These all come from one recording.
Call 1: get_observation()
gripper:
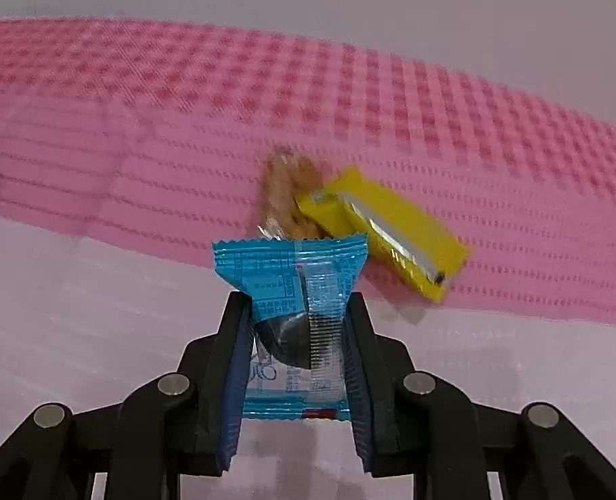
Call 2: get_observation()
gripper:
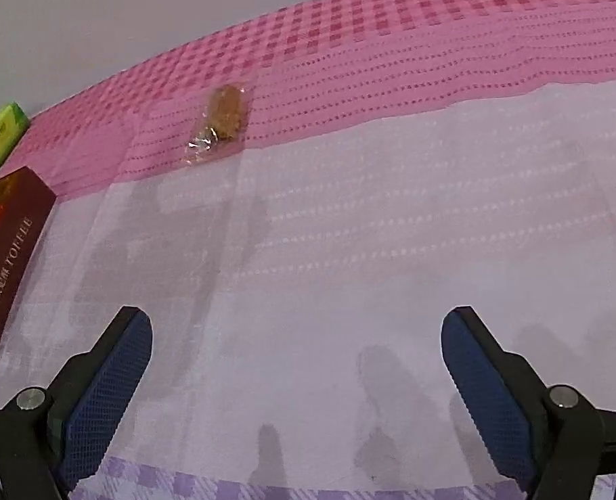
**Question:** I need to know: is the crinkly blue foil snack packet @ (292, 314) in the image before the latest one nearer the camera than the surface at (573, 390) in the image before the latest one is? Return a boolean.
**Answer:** True

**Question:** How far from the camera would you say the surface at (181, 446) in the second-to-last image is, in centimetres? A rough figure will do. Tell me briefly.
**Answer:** 7 centimeters or so.

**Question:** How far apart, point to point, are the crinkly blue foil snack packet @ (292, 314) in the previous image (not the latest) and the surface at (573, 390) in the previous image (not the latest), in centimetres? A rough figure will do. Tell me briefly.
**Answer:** Roughly 21 centimeters.

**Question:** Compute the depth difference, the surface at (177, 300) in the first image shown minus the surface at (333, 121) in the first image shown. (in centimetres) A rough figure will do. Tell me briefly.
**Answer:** -11 centimeters, approximately.

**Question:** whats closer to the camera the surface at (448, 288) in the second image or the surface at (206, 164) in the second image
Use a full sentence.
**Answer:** The surface at (448, 288) in the second image is nearer the lens.

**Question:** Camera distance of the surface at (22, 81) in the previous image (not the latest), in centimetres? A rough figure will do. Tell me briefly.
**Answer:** That's 32 centimeters.

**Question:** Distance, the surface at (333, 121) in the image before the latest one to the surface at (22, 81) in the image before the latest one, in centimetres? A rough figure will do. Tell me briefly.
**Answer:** Estimated: 31 centimeters.

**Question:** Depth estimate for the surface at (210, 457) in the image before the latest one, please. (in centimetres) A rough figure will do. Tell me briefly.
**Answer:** 7 centimeters.

